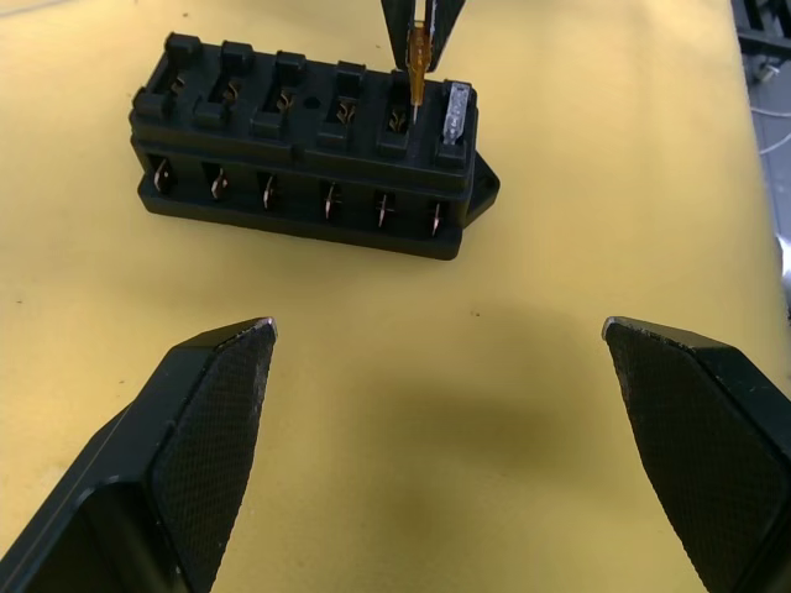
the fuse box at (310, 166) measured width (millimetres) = 48
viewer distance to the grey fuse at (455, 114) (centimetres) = 13
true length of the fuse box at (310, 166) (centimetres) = 10
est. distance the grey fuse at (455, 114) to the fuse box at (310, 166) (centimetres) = 4
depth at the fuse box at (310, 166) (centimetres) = 12
